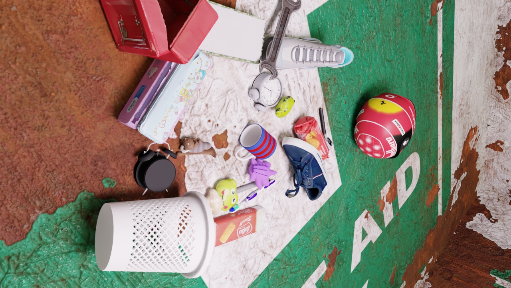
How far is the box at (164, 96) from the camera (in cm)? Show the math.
Edges: (198, 50), (145, 136)
Real size ≈ 21.4 cm
Apparent size = sqrt((198 - 145)^2 + (136 - 50)^2) = 101 px
Focal length ≈ 370 px
Distance from the camera = focal length * real size / apparent size = 370 * 21.4 / 101 = 78.4 cm
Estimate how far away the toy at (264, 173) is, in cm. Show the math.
Edges: (251, 158), (275, 174)
Real size ≈ 8.3 cm
Apparent size = sqrt((275 - 251)^2 + (174 - 158)^2) = 29 px
Distance from the camera = focal length * real size / apparent size = 370 * 8.3 / 29 = 105.9 cm
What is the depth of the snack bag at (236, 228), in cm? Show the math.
Edges: (215, 231), (265, 215)
Real size ≈ 15.0 cm
Apparent size = sqrt((265 - 215)^2 + (231 - 215)^2) = 52 px
Distance from the camera = focal length * real size / apparent size = 370 * 15.0 / 52 = 106.7 cm
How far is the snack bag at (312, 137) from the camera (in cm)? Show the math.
Edges: (302, 117), (323, 159)
Real size ≈ 15.4 cm
Apparent size = sqrt((323 - 302)^2 + (159 - 117)^2) = 47 px
Distance from the camera = focal length * real size / apparent size = 370 * 15.4 / 47 = 121.2 cm
